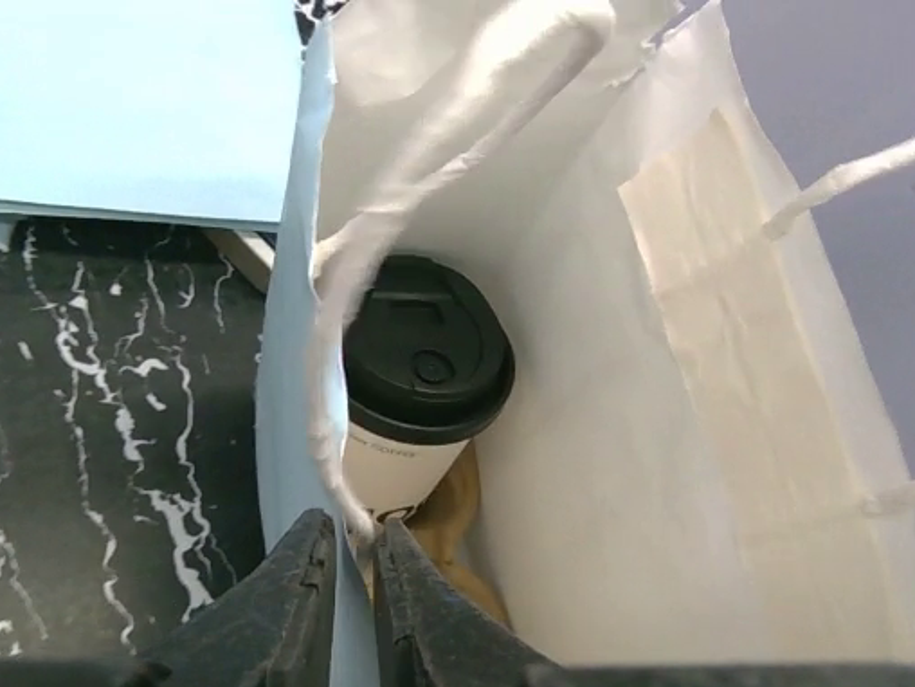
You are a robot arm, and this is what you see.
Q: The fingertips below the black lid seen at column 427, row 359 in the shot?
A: Yes.
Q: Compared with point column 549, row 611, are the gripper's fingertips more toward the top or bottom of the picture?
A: The gripper's fingertips are closer to the top edge than point column 549, row 611.
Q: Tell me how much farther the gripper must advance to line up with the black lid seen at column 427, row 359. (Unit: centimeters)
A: The approach depth from the fingertips to the black lid seen at column 427, row 359 is about 13.5 centimeters.
